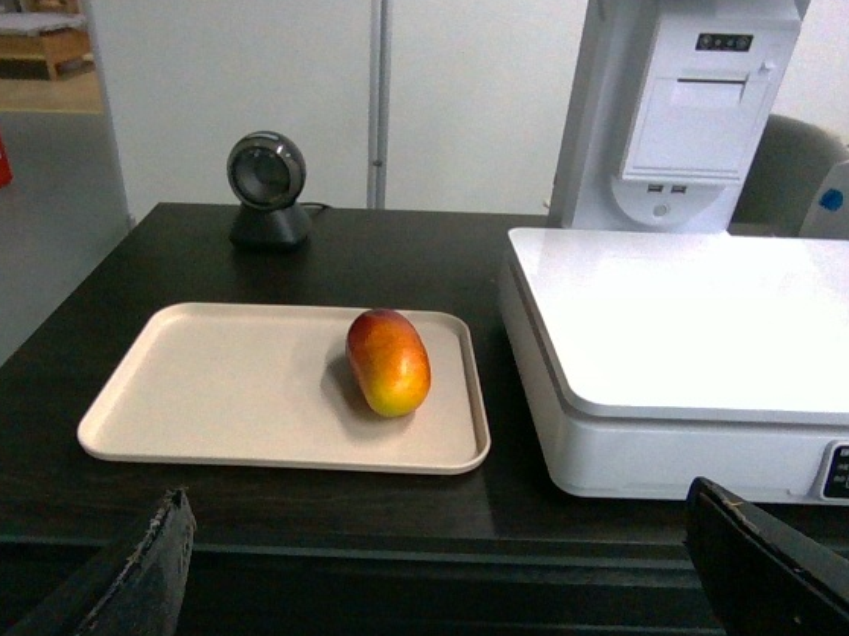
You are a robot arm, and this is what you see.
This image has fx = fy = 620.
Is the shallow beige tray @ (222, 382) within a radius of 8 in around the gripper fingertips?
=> No.
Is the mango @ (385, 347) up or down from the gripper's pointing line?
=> Down.
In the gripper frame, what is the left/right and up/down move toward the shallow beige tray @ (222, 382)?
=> 5.5 in to the left, 8.1 in down.
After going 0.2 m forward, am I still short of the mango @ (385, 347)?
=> Yes.
